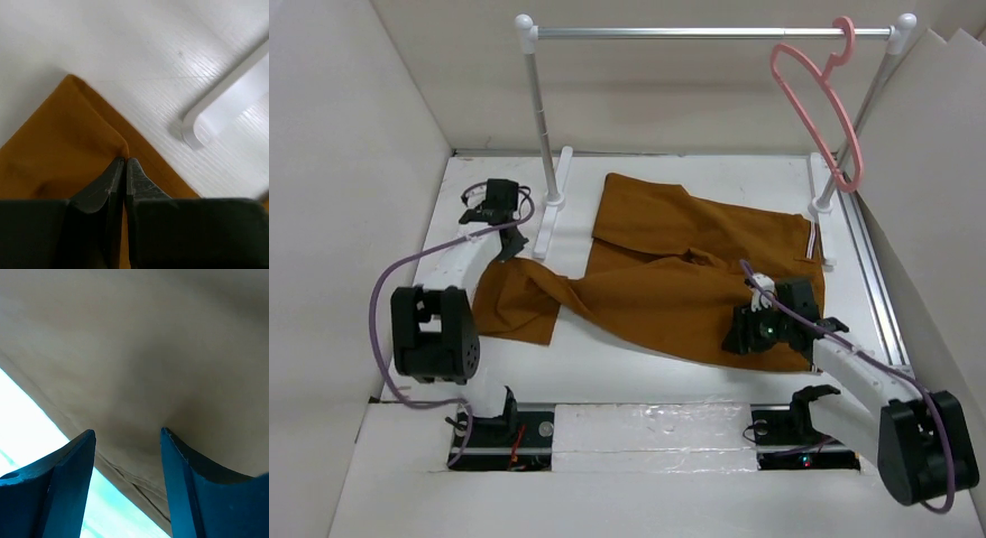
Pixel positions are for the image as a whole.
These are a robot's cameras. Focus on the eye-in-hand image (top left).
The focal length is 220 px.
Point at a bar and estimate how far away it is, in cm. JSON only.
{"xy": [223, 106], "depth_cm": 19.2}
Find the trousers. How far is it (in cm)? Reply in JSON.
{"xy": [49, 145], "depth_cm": 19.9}
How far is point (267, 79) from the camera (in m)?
0.187
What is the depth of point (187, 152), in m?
0.226
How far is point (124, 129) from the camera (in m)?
0.208
